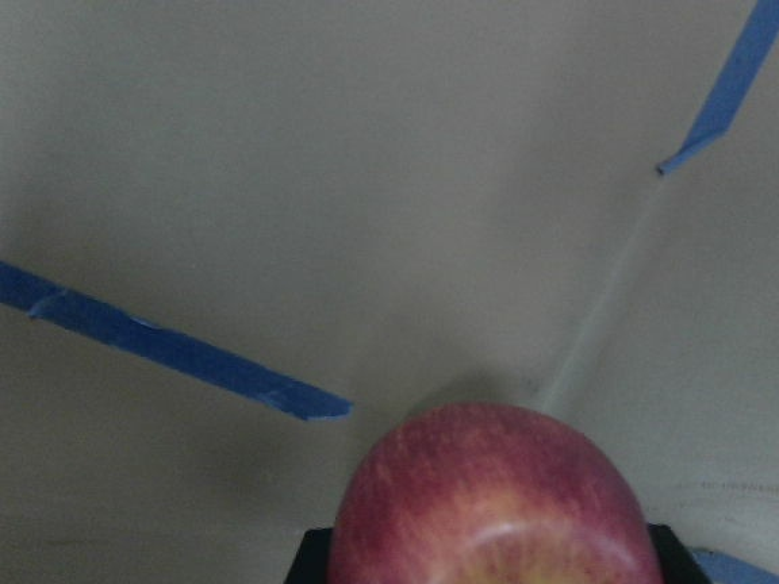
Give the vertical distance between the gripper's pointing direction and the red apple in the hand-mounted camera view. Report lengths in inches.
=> up: 1.0 in
